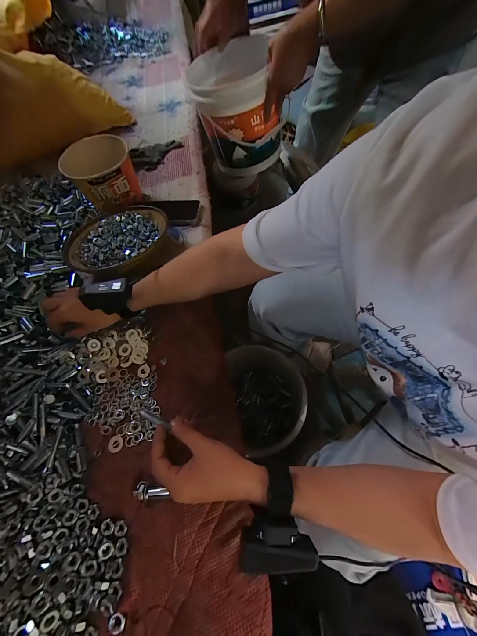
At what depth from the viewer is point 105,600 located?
0.887ft

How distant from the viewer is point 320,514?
250 mm

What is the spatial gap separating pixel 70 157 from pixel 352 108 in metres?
0.751

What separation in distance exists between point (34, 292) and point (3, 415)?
0.698 ft

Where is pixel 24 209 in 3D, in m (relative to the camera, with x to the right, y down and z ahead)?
(-0.499, -0.252, 0.576)

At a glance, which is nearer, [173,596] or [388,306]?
[388,306]

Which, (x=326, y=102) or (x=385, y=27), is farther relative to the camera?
(x=326, y=102)

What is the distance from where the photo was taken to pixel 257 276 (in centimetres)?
32.9

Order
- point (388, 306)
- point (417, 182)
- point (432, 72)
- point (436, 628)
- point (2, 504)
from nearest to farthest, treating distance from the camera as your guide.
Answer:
point (417, 182)
point (388, 306)
point (2, 504)
point (436, 628)
point (432, 72)

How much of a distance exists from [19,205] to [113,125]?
0.429 m

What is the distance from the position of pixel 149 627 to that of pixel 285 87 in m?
0.859

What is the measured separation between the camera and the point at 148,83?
0.910 metres

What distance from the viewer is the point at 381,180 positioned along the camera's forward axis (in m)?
0.182

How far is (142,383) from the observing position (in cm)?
39.5

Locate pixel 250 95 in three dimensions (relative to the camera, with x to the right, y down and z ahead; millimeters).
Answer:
(24, -450, 502)

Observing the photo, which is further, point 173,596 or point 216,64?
point 216,64

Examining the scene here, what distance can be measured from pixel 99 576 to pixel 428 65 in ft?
3.114

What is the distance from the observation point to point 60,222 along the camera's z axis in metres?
0.570

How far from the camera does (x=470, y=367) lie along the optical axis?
200mm

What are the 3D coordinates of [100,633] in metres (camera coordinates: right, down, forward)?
(-0.147, 0.337, 0.264)

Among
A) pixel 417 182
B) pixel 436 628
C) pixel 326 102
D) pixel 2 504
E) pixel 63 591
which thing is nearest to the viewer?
pixel 417 182

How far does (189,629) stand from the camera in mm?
257

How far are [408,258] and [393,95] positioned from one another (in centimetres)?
55.0
